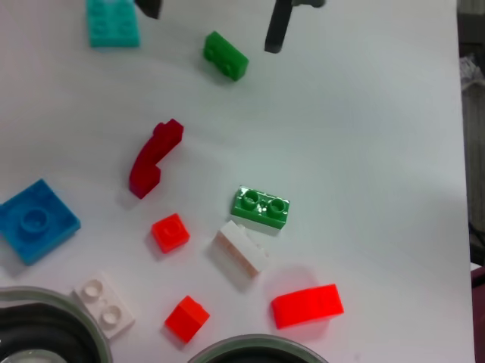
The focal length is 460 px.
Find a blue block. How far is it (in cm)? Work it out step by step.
Location: (38, 222)
Edge pixels: (16, 195), (55, 247)
Apparent size = sqrt((55 - 16)^2 + (247 - 195)^2) = 65 px
Actual size: about 3.3 cm
Distance from the camera = focal length * actual size / apparent size = 460 * 3.3 / 65 = 23.4 cm
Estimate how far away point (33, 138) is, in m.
0.262
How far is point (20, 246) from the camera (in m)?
0.228
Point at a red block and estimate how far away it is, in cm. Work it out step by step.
Location: (317, 302)
Edge pixels: (274, 313), (339, 298)
Apparent size = sqrt((339 - 274)^2 + (313 - 298)^2) = 67 px
Actual size: about 3.5 cm
Distance from the camera = focal length * actual size / apparent size = 460 * 3.5 / 67 = 24.0 cm
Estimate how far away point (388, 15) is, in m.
0.377
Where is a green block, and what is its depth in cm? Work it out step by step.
Location: (260, 207)
Edge pixels: (235, 199), (287, 215)
Apparent size = sqrt((287 - 235)^2 + (215 - 199)^2) = 54 px
Actual size: about 3.1 cm
Distance from the camera = focal length * actual size / apparent size = 460 * 3.1 / 54 = 26.4 cm
